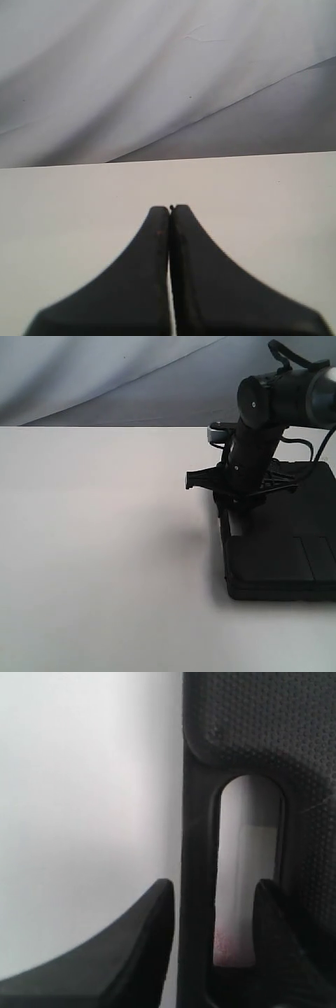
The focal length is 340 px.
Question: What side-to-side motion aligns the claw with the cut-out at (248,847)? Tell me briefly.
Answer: My estimate is 18 millimeters right.

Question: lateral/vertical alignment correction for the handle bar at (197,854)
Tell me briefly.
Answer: Move the gripper 6 millimeters left and 23 millimeters up.

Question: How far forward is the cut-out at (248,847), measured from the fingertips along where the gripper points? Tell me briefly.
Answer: Roughly 51 millimeters ahead of the tips.

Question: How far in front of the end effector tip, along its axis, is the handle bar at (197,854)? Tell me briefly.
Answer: About 7 millimeters.

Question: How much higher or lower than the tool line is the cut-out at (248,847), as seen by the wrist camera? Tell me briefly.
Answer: Go 5 millimeters up.

